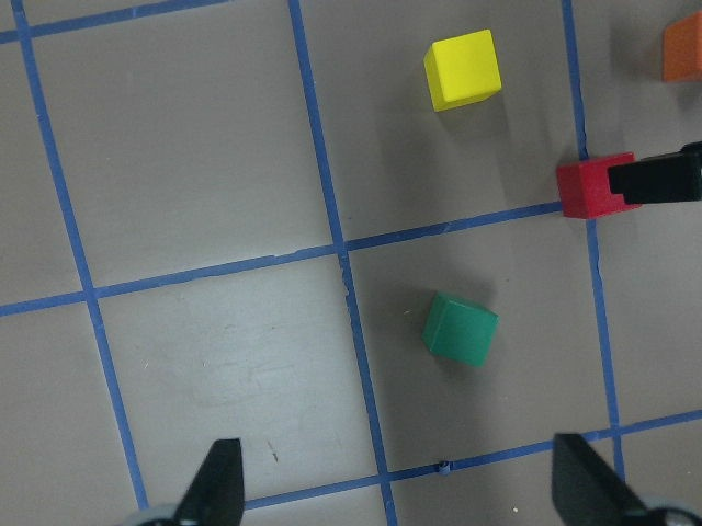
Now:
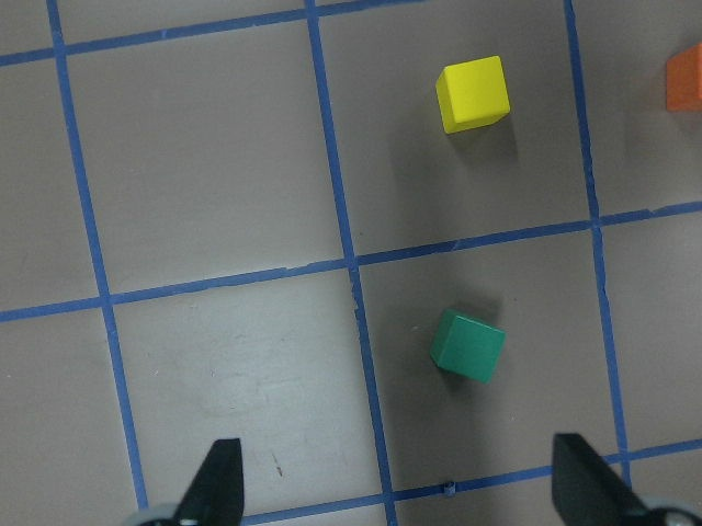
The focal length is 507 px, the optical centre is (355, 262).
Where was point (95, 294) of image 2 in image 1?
[79, 288]
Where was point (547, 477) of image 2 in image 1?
[541, 454]
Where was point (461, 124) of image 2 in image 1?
[451, 102]
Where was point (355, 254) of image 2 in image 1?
[344, 239]
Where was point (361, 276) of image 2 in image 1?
[351, 262]
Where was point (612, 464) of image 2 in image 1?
[604, 440]
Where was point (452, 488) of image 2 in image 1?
[447, 467]
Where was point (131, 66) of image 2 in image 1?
[101, 47]
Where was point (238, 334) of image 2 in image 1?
[228, 324]
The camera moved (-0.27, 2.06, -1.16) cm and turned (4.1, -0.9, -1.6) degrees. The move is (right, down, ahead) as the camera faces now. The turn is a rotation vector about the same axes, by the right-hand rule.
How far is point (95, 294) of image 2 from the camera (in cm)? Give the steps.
Match in image 1: (79, 288)
Lens distortion: small
Without the rotation = (79, 288) rotated by (-4.1, 0.9, 1.6) degrees = (87, 317)
Shift in y = 317 - 294 = 23 px
Pixels from centre = 317 - 262 = 55 px
Depth = (focal length * move down - pixels from centre * move ahead) / shift = (507 * 2.06 - 55 * (-1.16)) / 23 = (1044.42 - (-63.8)) / 23 = 1108.22 / 23 = 48.2 cm
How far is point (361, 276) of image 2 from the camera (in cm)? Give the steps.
Match in image 1: (351, 262)
Lens distortion: small
Without the rotation = (351, 262) rotated by (-4.1, 0.9, 1.6) degrees = (358, 298)
Shift in y = 298 - 276 = 22 px
Pixels from centre = 298 - 262 = 36 px
Depth = (focal length * move down - pixels from centre * move ahead) / shift = (507 * 2.06 - 36 * (-1.16)) / 22 = (1044.42 - (-41.76)) / 22 = 1086.18 / 22 = 49.4 cm
